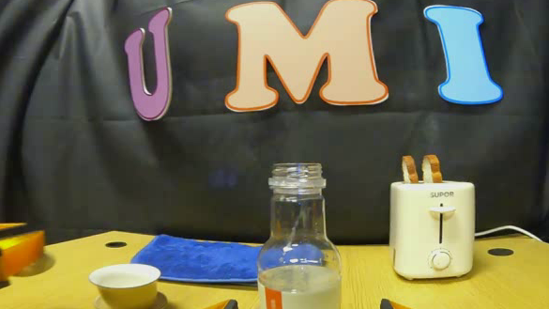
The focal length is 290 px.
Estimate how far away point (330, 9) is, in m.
0.520
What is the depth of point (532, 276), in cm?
34.7
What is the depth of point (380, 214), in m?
0.610
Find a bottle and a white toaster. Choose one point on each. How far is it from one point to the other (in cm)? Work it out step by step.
Bottle: pixel (298, 263), depth ~ 18.3 cm
White toaster: pixel (432, 207), depth ~ 38.4 cm
Offset across the image ~ 18.2 cm
Depth offset = 38.4 - 18.3 = 20.1 cm
Total distance = sqrt(offset across the image**2 + depth offset**2) = sqrt(18.2**2 + 20.1**2) = 27.1 cm
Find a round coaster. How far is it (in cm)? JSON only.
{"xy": [160, 298], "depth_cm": 29.4}
